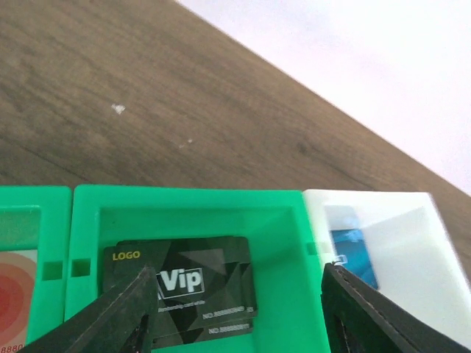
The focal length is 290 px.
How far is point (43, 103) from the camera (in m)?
0.213
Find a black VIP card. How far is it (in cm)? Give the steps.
Location: (204, 279)
Edges: (177, 239), (181, 332)
Size in the image = sqrt((181 - 177)**2 + (332 - 239)**2) = 93 px
Physical size ~ 5.4 cm
Distance = focal length * physical size / size in the image = 290 * 5.4 / 93 = 16.8 cm
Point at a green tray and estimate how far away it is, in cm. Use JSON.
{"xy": [112, 215], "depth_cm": 13.4}
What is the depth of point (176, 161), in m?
0.236
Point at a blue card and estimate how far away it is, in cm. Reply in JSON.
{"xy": [349, 240], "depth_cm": 25.0}
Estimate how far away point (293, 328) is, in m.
0.162
